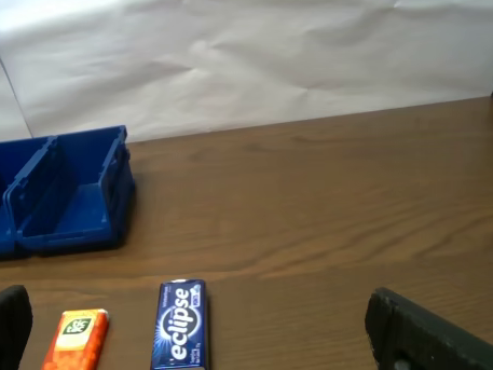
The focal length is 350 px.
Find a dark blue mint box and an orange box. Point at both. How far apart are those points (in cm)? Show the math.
Dark blue mint box: at (180, 338), depth ≈ 25.6 cm
Orange box: at (72, 354), depth ≈ 26.3 cm
Gap across the image ≈ 8.3 cm
Depth gap = 26.3 - 25.6 = 0.7 cm
Straight-line distance = √(gap across the image² + depth gap²) = √(8.3² + 0.7²) = 8.3 cm
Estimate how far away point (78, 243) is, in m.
0.366
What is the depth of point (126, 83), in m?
0.574
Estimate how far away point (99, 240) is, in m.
0.364
